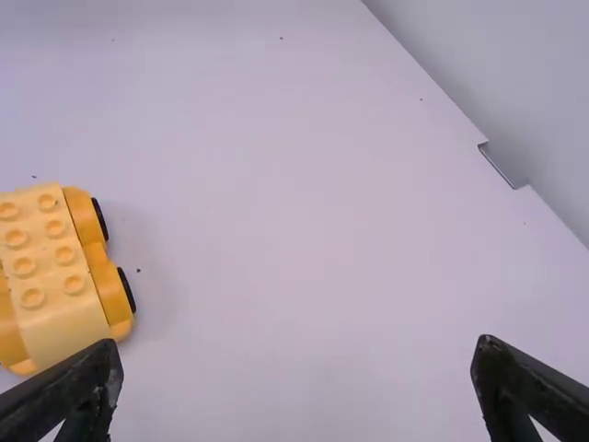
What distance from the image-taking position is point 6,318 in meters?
0.154

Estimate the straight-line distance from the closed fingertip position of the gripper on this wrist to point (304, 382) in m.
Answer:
0.130

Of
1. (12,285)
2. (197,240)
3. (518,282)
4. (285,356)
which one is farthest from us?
(518,282)

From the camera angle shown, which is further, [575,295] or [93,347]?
[575,295]

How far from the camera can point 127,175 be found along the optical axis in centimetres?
24.7

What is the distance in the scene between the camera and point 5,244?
16.4 cm

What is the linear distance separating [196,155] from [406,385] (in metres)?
0.218

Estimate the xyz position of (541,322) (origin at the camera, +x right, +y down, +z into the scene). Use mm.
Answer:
(203, 80, 294)

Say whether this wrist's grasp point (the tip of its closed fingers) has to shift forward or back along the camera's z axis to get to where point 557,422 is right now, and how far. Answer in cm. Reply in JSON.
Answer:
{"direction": "back", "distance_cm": 3.0}

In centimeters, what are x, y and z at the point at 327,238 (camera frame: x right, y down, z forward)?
(2.4, 1.0, 27.2)

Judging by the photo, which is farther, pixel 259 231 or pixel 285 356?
pixel 259 231

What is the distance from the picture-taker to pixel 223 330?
21.3cm

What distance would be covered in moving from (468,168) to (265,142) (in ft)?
0.721

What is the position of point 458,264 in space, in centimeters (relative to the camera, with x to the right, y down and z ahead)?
(13.6, 3.3, 29.9)

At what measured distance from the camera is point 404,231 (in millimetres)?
300

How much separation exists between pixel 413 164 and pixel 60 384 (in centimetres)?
33.6

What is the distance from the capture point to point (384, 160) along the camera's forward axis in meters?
0.340

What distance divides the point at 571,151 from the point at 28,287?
47.7 cm

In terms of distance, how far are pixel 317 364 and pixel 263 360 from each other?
3.3 cm

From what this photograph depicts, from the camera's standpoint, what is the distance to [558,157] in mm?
390

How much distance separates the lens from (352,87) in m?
0.388

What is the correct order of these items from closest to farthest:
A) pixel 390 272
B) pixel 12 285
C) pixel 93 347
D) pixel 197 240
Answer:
pixel 93 347 < pixel 12 285 < pixel 197 240 < pixel 390 272

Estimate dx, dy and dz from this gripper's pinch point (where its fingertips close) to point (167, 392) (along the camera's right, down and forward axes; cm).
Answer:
(-6.7, 5.3, 9.3)

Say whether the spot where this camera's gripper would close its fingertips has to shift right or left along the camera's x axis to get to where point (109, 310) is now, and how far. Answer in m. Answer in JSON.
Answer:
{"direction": "left", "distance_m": 0.090}

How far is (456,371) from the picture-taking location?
0.808 ft

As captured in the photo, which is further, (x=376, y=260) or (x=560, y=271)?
(x=560, y=271)

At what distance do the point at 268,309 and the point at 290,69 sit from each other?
25.7cm
